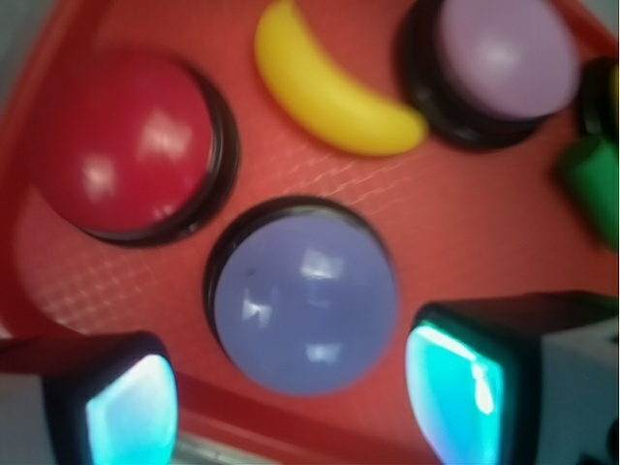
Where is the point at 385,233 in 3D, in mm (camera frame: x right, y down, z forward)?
(44, -2, 156)

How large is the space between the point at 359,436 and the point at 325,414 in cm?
2.3

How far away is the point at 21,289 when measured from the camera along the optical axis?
0.457 ft

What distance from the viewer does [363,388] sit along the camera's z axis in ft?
0.526

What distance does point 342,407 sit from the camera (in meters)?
0.160

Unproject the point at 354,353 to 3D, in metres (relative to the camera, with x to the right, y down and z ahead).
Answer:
(0.022, 0.044, 0.120)

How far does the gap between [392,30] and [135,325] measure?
190 mm

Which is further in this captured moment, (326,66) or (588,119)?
(588,119)

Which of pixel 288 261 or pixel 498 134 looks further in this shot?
pixel 498 134

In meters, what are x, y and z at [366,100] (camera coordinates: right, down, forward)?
(0.030, -0.056, 0.130)

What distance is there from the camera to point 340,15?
0.149m

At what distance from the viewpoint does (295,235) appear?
0.118m

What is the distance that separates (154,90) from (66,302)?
0.348 ft

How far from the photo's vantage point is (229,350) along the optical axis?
0.120m

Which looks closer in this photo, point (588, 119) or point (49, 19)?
point (49, 19)

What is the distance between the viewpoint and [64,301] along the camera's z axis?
0.144 meters

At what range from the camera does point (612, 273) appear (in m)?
0.170

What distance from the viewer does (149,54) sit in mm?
117

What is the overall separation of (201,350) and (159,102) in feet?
0.361

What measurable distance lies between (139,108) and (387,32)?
0.399 ft

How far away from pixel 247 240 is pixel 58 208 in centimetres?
7.2
